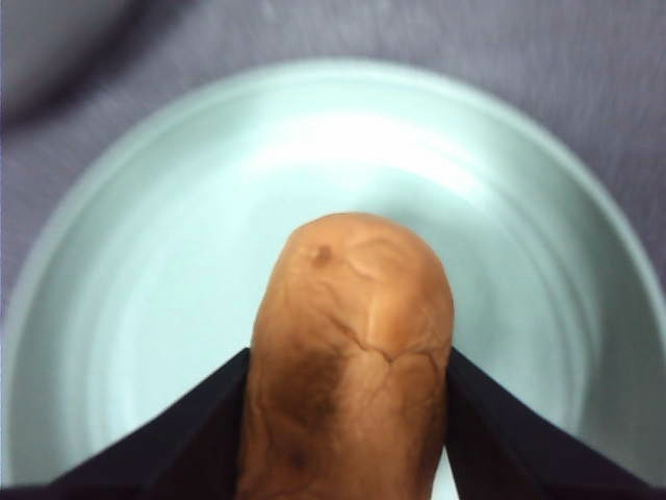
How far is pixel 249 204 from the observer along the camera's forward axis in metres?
0.18

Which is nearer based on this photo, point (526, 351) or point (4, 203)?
point (526, 351)

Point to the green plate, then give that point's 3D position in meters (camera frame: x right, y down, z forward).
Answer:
[156,260], at (-0.069, 0.005, 0.176)

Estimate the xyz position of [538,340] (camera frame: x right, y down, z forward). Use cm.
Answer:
(6.3, 2.9, 15.1)

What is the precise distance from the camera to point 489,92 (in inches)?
6.98

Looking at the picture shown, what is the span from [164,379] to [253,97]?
105 mm

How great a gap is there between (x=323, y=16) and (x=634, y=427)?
0.611 ft

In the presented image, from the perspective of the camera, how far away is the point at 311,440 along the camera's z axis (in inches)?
3.72

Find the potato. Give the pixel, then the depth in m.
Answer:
[349, 354], 0.100 m

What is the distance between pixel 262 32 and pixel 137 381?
0.486 ft

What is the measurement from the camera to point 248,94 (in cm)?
16.6

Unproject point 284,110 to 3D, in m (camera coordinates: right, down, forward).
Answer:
(-0.021, -0.049, 0.169)

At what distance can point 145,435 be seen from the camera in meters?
0.08

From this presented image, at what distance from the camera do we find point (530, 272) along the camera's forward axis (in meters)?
0.15

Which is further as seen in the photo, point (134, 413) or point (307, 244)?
point (134, 413)

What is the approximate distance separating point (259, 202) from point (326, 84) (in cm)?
4.9

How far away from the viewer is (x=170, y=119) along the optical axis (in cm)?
16.5

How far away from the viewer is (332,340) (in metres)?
0.10
